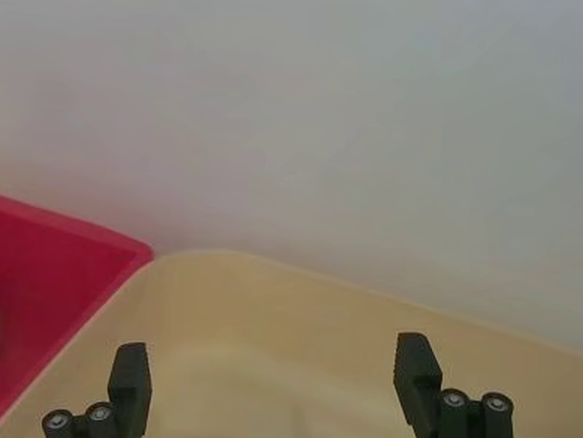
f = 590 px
How far does the camera sit from the surface at [413, 144] in mm? Use a full sentence. The surface at [413, 144] appears at a camera distance of 355 millimeters.
hey which is further back, the surface at [184, 259] or the surface at [449, 404]
Use a full sentence. In this photo, of the surface at [184, 259] and the surface at [449, 404], the more distant one is the surface at [184, 259].
Please determine how far apart the surface at [79, 304] and the surface at [413, 144] are. Use mm. Use a full sentence. The real-world distance between the surface at [79, 304] and the surface at [413, 144] is approximately 235 millimeters.
distance camera the surface at [247, 44]
Use mm. Use a full sentence. The range from the camera to the surface at [247, 44] is 352 millimeters.
Say the depth of the surface at [6, 349]. Use mm. Use a full sentence. The distance between the lens and the surface at [6, 349] is 354 millimeters.
